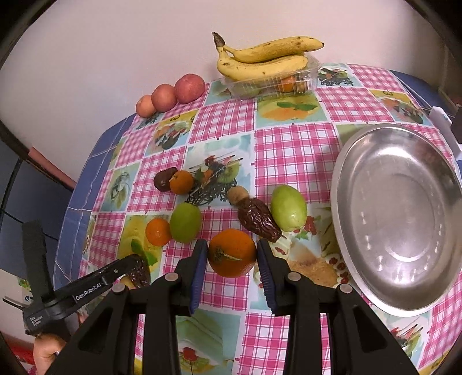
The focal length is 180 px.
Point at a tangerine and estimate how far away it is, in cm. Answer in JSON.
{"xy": [231, 249], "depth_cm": 10.7}
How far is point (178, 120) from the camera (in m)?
0.357
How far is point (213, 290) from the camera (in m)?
0.185
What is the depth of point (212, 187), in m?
0.247
